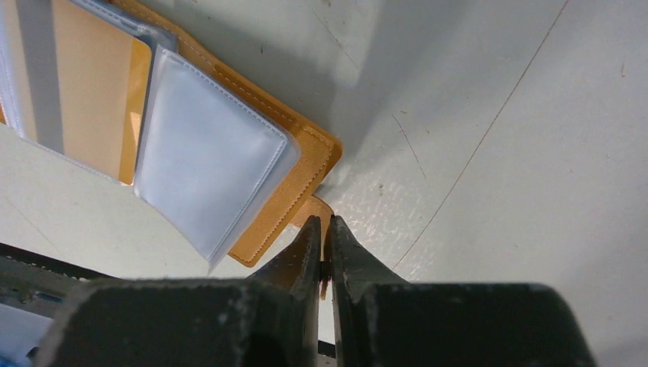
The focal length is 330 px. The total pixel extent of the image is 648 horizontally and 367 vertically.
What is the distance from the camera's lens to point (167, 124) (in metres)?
0.137

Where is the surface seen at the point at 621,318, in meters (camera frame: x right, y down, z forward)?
(0.168, 0.076, 0.185)

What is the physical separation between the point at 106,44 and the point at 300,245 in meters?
0.103

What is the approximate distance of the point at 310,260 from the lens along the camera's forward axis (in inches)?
3.72

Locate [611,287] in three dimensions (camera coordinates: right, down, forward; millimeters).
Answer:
(149, 54, 170)

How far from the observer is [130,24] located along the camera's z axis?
4.51 inches

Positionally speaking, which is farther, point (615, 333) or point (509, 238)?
point (615, 333)

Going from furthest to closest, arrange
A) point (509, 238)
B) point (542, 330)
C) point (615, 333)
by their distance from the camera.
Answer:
point (615, 333) > point (509, 238) > point (542, 330)

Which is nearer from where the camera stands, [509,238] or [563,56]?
[563,56]

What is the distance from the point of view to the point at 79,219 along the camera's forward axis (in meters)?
0.224

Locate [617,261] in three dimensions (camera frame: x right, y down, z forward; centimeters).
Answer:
(14.1, 3.7, 15.8)

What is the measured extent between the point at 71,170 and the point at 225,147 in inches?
4.84

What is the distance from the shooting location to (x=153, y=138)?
144 millimetres

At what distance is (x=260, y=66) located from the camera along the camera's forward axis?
12.6 cm

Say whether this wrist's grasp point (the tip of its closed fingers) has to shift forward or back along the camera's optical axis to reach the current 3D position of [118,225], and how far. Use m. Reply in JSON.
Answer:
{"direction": "forward", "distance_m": 0.070}

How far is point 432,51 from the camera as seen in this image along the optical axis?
0.364ft

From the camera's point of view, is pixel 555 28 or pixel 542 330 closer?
pixel 542 330

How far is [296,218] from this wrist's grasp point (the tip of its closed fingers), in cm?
2.0

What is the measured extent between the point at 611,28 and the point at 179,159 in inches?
6.38

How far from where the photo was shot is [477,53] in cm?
10.9

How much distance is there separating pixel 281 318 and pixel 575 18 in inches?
4.66

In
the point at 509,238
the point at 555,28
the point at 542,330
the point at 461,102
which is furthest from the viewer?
the point at 509,238

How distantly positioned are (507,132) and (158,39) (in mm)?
134

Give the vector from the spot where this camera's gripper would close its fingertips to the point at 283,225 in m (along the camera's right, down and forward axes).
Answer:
(-0.021, 0.003, 0.013)

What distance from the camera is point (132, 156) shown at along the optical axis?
0.512ft

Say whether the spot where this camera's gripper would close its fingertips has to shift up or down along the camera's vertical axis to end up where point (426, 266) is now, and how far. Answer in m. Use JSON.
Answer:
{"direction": "down", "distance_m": 0.029}

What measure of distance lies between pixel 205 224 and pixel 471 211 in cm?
12.7
